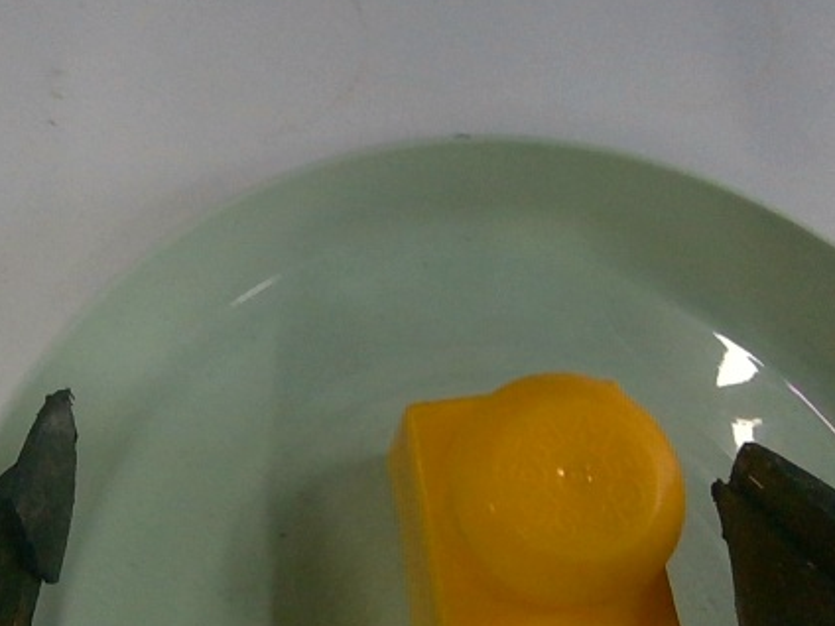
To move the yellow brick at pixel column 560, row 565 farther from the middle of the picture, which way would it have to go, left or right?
right
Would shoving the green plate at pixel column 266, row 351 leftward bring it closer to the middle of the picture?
no
